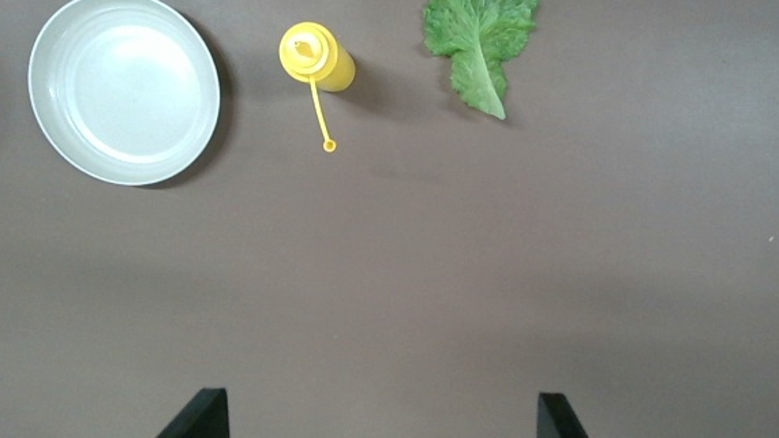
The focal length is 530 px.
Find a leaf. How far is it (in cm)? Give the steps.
Position in the image: (480, 8)
Edges: (425, 13), (524, 46)
Apparent size = sqrt((524 - 425)^2 + (46 - 13)^2) = 104 px
Actual size: about 11.0 cm
Depth = focal length * actual size / apparent size = 530 * 11.0 / 104 = 56.1 cm
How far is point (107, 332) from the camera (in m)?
0.618
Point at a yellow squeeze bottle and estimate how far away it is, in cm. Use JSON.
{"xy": [314, 59], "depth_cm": 41.9}
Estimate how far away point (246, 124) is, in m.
0.578
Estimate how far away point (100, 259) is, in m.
0.603
